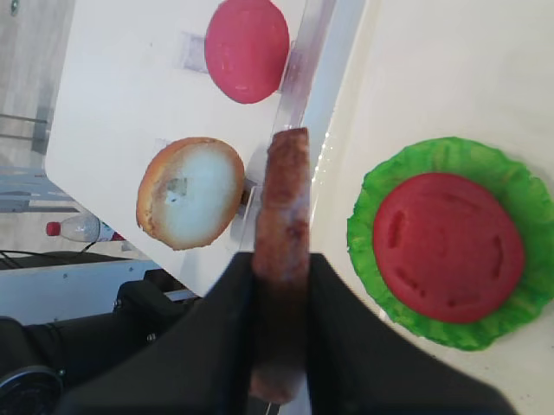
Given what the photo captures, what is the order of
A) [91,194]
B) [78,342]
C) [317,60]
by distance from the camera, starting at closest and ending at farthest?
[317,60] → [78,342] → [91,194]

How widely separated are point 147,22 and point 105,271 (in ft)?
2.141

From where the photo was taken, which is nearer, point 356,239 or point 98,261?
point 356,239

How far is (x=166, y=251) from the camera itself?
1.495ft

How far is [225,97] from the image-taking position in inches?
16.01

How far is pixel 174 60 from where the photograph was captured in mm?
458

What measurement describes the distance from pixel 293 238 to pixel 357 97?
232 mm

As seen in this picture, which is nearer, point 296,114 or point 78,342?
point 296,114

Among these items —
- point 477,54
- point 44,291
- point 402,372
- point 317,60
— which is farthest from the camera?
point 44,291

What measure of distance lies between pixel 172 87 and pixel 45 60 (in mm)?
2765

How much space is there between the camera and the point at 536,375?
9.27 inches

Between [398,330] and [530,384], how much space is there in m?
0.075

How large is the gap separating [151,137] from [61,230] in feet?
1.977

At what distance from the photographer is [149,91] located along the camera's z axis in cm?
48.6

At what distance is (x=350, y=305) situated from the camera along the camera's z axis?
0.088 meters

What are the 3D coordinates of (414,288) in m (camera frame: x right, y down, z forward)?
(0.079, 0.056, 0.250)

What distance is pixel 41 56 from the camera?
9.095ft

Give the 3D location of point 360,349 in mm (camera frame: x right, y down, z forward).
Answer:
(13, 26, 71)

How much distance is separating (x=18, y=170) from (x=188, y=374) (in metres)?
1.323

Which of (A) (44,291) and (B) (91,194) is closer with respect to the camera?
(B) (91,194)

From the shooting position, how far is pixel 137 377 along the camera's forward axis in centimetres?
6.1

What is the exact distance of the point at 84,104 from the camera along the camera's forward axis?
1.893 ft

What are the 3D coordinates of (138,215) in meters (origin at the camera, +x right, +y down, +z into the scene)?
(-0.105, 0.016, 0.314)
